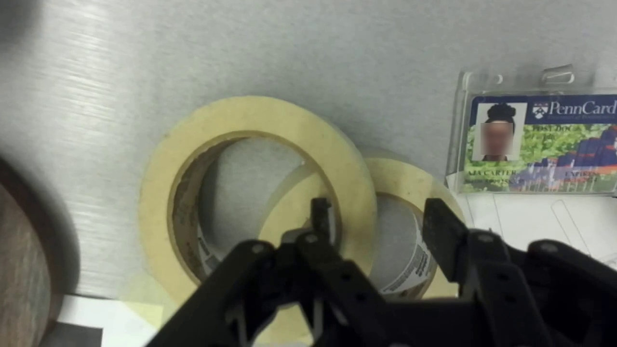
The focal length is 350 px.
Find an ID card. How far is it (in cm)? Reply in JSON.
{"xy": [541, 143], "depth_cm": 19.3}
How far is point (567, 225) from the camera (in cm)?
22.1
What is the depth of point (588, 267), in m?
0.11
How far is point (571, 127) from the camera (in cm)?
18.9
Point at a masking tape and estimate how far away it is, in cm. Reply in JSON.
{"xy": [236, 118], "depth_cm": 14.4}
